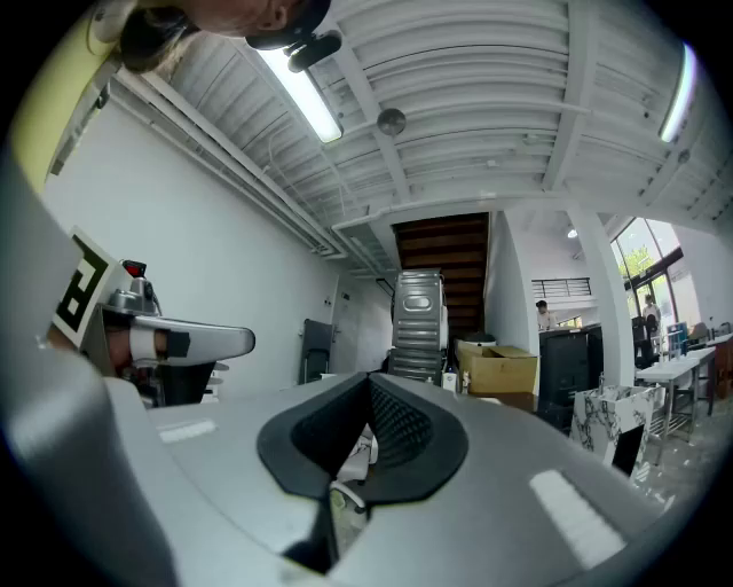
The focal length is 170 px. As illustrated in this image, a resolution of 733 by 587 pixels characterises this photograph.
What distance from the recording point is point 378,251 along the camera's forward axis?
327.8cm

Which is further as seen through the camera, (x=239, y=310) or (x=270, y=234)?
(x=270, y=234)

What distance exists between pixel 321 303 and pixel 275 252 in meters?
1.15

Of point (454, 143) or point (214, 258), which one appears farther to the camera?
point (214, 258)

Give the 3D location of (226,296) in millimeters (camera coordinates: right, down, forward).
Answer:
(-1535, 61, 1555)

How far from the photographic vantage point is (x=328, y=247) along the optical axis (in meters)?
2.68

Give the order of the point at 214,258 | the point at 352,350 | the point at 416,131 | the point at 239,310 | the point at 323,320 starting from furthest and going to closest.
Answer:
the point at 352,350 > the point at 323,320 > the point at 239,310 > the point at 214,258 > the point at 416,131

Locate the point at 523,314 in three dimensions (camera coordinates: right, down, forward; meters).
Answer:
(1.413, 0.219, 1.268)

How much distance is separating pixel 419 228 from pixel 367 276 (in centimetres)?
188.5

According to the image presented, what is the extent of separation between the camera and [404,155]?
4.718 feet

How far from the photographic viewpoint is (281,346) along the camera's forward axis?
2.15 meters

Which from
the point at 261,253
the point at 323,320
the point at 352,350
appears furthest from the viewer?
the point at 352,350

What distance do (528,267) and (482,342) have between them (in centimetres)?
100.9

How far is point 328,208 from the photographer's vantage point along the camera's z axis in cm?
226.4

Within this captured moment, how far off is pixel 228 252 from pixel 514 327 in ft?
10.32

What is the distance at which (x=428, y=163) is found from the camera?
146.7 cm

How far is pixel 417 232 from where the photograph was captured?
2.26 meters

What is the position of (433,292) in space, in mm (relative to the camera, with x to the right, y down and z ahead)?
(644, 22, 1677)

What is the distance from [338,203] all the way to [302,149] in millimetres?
843

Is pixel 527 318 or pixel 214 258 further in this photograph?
pixel 214 258

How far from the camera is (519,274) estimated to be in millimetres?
1354

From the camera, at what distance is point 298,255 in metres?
2.50

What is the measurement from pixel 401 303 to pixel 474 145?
5.625 ft
